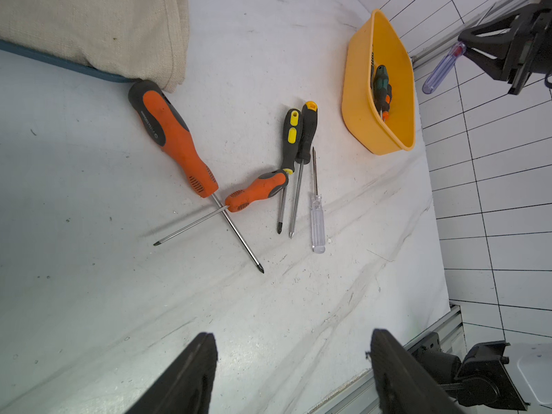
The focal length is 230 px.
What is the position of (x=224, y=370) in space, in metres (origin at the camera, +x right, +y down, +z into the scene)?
(-0.048, 0.144, 0.221)

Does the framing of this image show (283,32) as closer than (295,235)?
No

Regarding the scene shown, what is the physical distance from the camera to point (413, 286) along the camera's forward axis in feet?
1.62

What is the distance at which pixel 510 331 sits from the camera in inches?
21.60

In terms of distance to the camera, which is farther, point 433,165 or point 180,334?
point 433,165

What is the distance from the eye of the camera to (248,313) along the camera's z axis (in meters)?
0.24

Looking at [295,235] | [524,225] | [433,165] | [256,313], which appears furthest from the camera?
[433,165]

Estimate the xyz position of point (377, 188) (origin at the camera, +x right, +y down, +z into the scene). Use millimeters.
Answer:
(204, -35, 457)

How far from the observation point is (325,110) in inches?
15.10

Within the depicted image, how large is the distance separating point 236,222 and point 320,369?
0.686 feet

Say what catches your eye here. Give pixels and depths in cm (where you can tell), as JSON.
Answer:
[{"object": "large orange screwdriver", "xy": [174, 140], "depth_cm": 19.9}, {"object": "small orange screwdriver", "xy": [256, 191], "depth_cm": 24.9}, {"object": "clear-handled screwdriver", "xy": [317, 222]}]

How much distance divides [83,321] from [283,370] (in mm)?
196

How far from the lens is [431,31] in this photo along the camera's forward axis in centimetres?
64.7

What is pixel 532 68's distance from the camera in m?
0.26

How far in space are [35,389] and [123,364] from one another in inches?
1.77

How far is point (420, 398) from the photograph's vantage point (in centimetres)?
6.0

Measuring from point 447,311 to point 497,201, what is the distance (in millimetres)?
296

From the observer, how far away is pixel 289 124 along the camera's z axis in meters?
0.30
